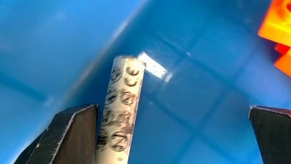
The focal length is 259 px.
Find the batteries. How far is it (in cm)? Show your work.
Location: (118, 114)
Endpoints: (103, 112), (136, 118)
Size in the image = sqrt((136 - 103)^2 + (118 - 112)^2) = 34 px
True size ≈ 1.4 cm
Depth = focal length * true size / size in the image = 259 * 1.4 / 34 = 10.7 cm
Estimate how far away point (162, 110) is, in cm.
11.6
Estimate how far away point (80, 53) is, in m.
0.110
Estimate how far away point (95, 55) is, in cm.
11.6
